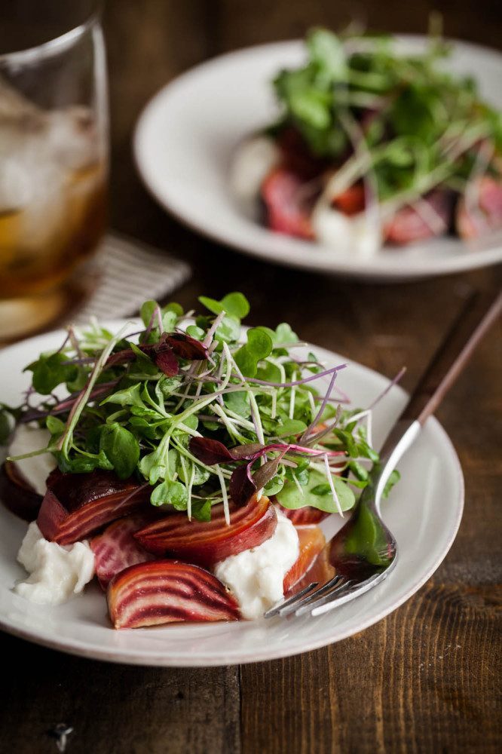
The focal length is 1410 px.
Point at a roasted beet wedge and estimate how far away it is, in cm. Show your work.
Position in the image: (211, 533)
Opposite edges: (140, 544), (276, 521)
Size in the image = √((276 − 140)² + (544 − 521)²) = 138 px
Physical size ≈ 5.2 cm
Distance = focal length × physical size ÷ size in the image = 1410 × 5.2 ÷ 138 = 53.1 cm
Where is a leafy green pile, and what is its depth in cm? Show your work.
Position in the image: (387, 114)
Opposite edges: (279, 74), (496, 155)
Size in the image = √((496 − 279)² + (155 − 74)²) = 232 px
Physical size ≈ 13.3 cm
Distance = focal length × physical size ÷ size in the image = 1410 × 13.3 ÷ 232 = 80.8 cm
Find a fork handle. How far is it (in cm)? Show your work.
Position in the image: (453, 354)
Opposite edges: (411, 419), (497, 291)
Size in the image = √((497 − 411)² + (419 − 291)²) = 154 px
Physical size ≈ 7.0 cm
Distance = focal length × physical size ÷ size in the image = 1410 × 7.0 ÷ 154 = 64.1 cm
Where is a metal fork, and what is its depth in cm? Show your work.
Position in the image: (366, 523)
Opposite edges: (319, 614), (488, 292)
Size in the image = √((488 − 319)² + (614 − 292)²) = 364 px
Physical size ≈ 14.6 cm
Distance = focal length × physical size ÷ size in the image = 1410 × 14.6 ÷ 364 = 56.6 cm
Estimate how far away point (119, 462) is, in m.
0.538
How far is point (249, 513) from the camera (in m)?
0.532
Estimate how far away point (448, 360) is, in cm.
63.8
